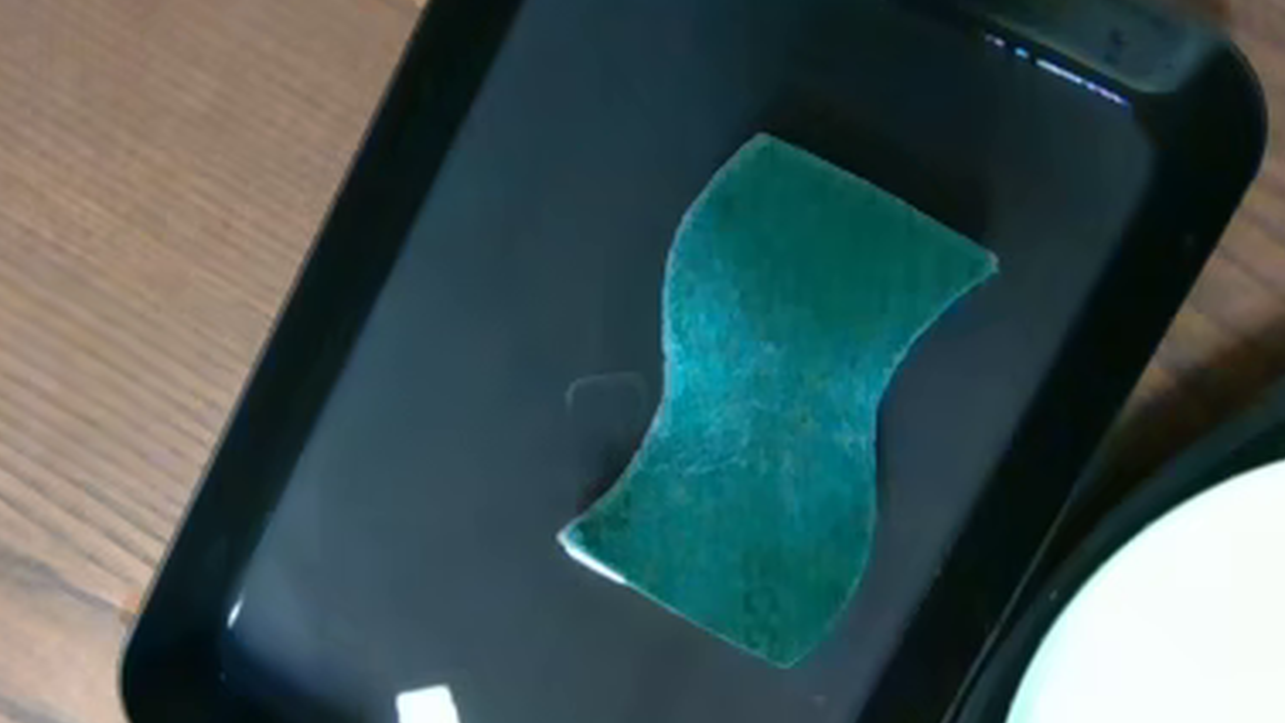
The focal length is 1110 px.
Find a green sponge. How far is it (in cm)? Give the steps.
Location: (816, 271)
Edge pixels: (677, 613), (864, 185)
Apparent span = √((864 - 677)² + (613 - 185)²) = 467 px
True span ≈ 11.3 cm
Depth = focal length × true span / apparent span = 1110 × 11.3 / 467 = 26.9 cm
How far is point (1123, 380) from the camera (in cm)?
26.0
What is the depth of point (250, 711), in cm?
31.6
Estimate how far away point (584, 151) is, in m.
0.30
